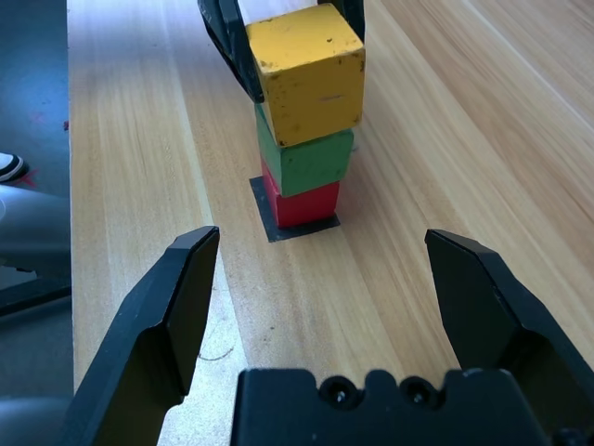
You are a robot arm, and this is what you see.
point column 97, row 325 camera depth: 207 millimeters.
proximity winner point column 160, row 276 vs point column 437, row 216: Point column 160, row 276.
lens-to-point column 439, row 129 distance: 286 millimeters.
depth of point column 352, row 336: 206 millimeters.
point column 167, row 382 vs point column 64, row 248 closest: Point column 167, row 382.
